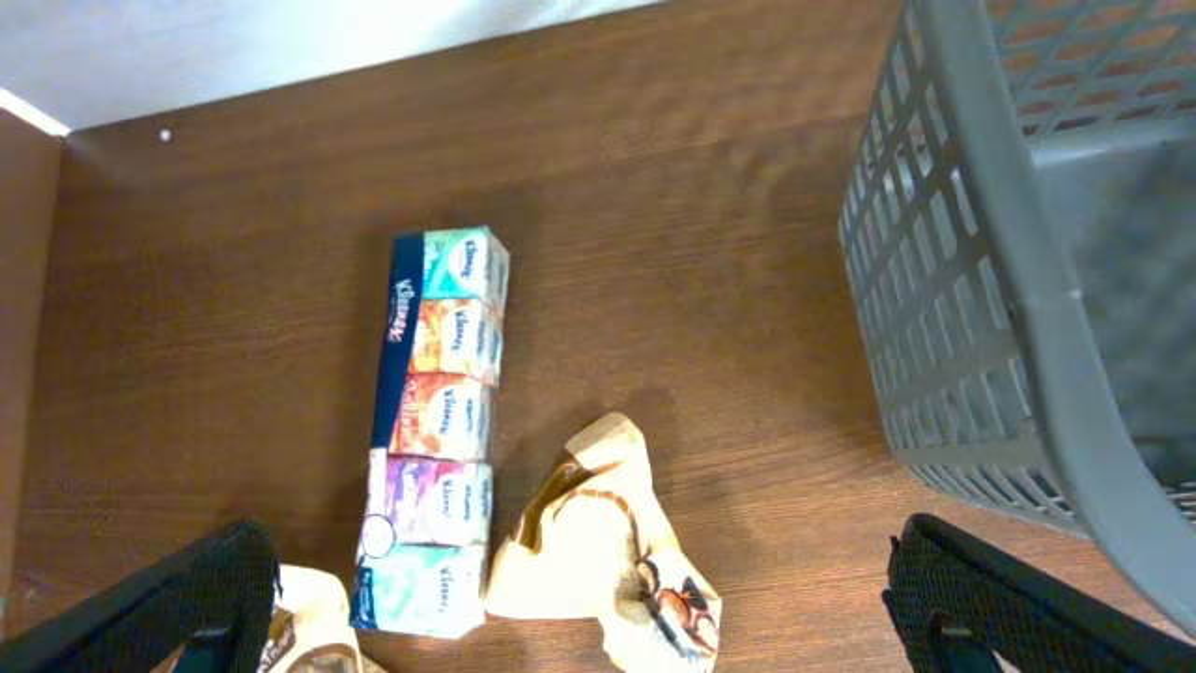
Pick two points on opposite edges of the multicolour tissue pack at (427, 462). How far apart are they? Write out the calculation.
Actual size ≈ 26.3 cm
Opposite edges: (415, 633), (445, 230)
Size in pixels = √((445 − 415)² + (633 − 230)²) = 404 px
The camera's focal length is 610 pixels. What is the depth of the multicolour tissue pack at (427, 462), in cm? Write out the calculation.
Distance = focal length × actual size ÷ size in pixels = 610 × 26.3 ÷ 404 = 39.7 cm
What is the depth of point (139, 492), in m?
0.48
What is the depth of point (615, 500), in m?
0.39
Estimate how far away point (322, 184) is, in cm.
53.1
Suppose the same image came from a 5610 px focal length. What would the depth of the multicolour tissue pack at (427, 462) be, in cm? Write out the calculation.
Distance = focal length × actual size ÷ size in pixels = 5610 × 26.3 ÷ 404 = 365.2 cm
